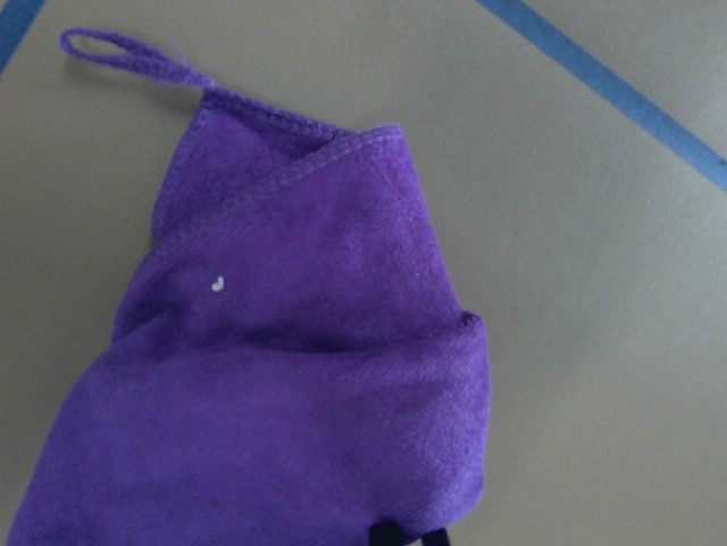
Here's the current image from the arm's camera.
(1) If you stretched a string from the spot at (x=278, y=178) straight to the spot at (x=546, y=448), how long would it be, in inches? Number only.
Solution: 6.1
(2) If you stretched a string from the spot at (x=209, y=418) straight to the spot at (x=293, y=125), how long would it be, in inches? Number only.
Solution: 4.2
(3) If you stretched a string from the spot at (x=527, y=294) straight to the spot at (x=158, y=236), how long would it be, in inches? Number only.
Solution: 5.6
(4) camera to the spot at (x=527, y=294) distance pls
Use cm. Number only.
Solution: 21.2
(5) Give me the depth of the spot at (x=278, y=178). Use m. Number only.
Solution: 0.182
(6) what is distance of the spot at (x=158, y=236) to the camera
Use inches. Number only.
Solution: 7.4
